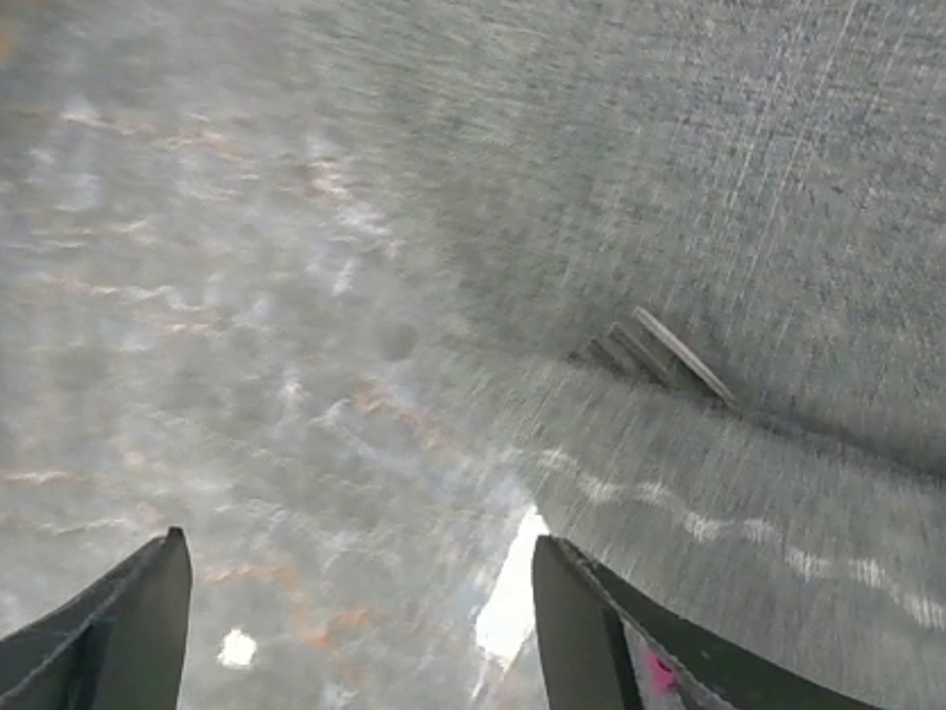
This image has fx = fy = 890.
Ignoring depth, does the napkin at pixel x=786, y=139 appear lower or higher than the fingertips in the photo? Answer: higher
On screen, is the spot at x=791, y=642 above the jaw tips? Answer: no
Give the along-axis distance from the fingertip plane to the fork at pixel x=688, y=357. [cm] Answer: 6.9 centimeters
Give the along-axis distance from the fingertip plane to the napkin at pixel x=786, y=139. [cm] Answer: 9.1 centimeters
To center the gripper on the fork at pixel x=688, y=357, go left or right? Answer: right
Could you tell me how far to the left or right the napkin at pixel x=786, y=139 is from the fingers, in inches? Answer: right by 3.6 inches
